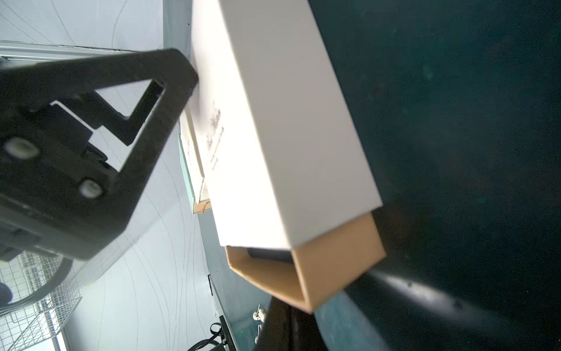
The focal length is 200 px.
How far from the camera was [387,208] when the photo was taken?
6.4cm

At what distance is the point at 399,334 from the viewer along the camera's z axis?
0.222ft

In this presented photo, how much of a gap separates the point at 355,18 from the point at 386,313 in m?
0.094

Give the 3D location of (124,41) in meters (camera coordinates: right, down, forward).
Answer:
(-0.467, -0.366, 0.582)

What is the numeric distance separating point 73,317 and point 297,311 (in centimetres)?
97.0

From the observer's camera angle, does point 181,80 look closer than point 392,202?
No

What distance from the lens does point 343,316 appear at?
3.63 inches

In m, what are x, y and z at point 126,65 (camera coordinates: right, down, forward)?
(-0.060, -0.039, 0.076)

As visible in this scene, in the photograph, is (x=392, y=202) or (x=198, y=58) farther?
(x=198, y=58)

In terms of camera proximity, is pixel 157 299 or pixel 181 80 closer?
pixel 181 80

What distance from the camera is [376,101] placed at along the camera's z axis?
61 mm

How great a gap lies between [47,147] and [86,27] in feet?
2.299

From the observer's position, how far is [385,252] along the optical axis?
0.067 metres

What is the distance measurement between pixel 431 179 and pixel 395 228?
0.060 feet

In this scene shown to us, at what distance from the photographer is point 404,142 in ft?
0.185

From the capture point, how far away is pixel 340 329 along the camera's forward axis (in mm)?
96

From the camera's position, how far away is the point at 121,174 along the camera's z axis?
8.3 cm
